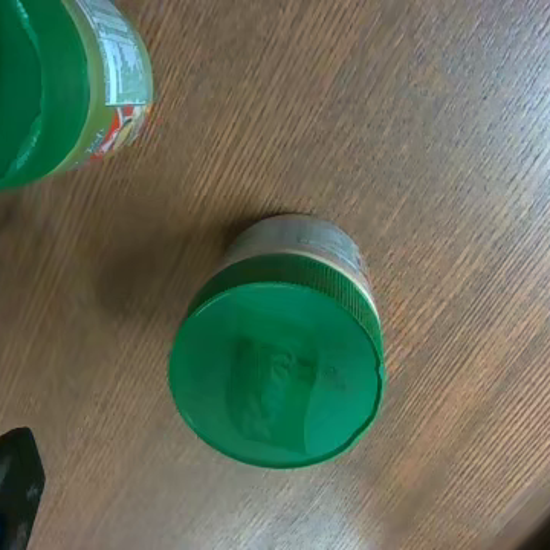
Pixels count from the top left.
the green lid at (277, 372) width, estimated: 6 cm.
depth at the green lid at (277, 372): 15 cm.
